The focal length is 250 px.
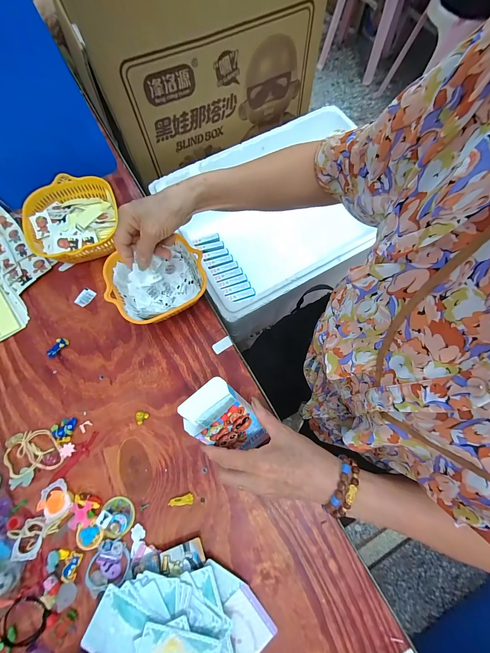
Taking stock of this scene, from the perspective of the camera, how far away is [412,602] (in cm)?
80.6

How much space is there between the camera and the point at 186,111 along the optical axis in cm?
57.1

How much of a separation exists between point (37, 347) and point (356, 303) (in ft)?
1.569

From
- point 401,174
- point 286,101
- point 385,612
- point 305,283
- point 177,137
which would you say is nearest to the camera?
point 401,174

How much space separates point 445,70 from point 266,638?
0.581 metres

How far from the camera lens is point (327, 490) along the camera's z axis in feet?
0.853

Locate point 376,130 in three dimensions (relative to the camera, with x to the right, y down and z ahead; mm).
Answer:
(129, -192, 244)

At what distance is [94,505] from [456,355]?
437mm

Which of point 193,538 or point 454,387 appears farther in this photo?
point 193,538

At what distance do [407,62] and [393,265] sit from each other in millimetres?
2026

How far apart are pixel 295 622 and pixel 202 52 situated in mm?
934

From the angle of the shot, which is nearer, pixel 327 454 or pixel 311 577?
pixel 327 454

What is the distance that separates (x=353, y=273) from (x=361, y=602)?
1.328 feet

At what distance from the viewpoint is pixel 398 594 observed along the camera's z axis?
0.810 meters

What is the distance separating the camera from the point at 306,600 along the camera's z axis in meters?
0.307

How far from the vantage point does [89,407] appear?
1.230ft

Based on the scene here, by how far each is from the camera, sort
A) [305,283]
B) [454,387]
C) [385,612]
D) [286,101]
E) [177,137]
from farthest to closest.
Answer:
[286,101], [177,137], [305,283], [385,612], [454,387]

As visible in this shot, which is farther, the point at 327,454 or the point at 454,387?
the point at 327,454

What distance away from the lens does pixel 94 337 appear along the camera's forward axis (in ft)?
1.338

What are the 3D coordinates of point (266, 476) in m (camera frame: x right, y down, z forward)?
(0.023, 0.158, 0.262)

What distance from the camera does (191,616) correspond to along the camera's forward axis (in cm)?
28.6

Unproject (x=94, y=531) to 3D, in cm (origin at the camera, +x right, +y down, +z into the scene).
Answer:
(-19.5, 26.5, 32.2)

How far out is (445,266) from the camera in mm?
170
